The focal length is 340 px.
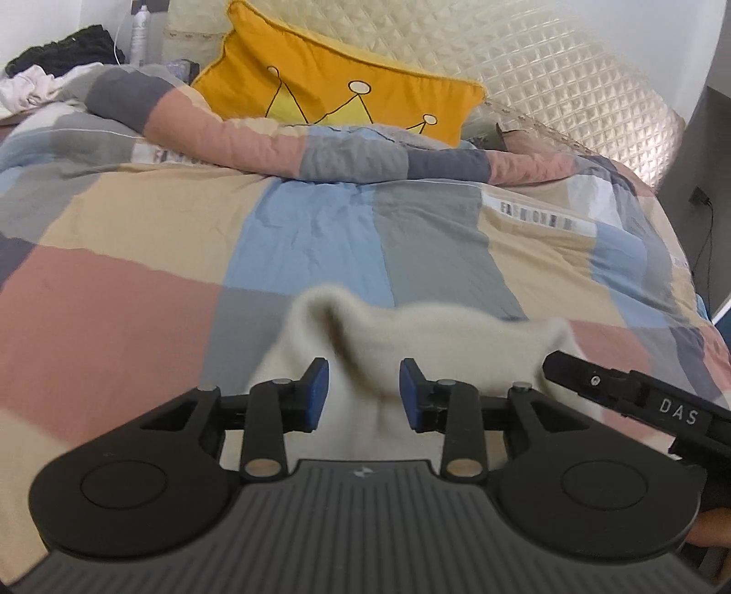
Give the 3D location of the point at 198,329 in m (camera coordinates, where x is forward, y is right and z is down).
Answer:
(0.255, -0.137, 0.035)

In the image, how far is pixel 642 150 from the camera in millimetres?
832

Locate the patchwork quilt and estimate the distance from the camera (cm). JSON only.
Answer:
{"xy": [137, 297], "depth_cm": 25.2}

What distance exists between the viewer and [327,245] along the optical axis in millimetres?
381

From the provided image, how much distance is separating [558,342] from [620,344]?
9.26 inches

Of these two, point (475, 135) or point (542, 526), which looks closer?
point (542, 526)

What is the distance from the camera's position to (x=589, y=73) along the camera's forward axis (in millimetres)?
714

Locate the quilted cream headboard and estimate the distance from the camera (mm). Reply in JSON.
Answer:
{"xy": [525, 58], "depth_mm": 713}

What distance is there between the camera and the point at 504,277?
414mm

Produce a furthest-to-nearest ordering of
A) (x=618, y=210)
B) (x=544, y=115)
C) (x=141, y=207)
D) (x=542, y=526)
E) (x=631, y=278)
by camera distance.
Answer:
1. (x=544, y=115)
2. (x=618, y=210)
3. (x=631, y=278)
4. (x=141, y=207)
5. (x=542, y=526)

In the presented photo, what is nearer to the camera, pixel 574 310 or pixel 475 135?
pixel 574 310

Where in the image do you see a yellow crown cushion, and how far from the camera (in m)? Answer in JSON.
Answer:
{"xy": [328, 77], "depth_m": 0.626}

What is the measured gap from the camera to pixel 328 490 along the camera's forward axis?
0.175ft

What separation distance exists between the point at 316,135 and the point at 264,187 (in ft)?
0.40

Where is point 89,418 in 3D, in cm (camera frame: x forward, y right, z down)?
(16.6, -19.4, 9.2)

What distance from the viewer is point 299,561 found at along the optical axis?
37 millimetres

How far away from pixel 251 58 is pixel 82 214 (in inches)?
20.12

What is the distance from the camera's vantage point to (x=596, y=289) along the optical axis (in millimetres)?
462

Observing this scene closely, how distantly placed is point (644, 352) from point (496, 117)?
2.371 ft

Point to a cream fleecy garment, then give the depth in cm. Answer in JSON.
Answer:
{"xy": [457, 338], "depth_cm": 22.0}

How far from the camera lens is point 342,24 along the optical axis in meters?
0.67

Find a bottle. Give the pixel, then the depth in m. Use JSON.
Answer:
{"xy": [139, 36], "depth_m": 0.649}
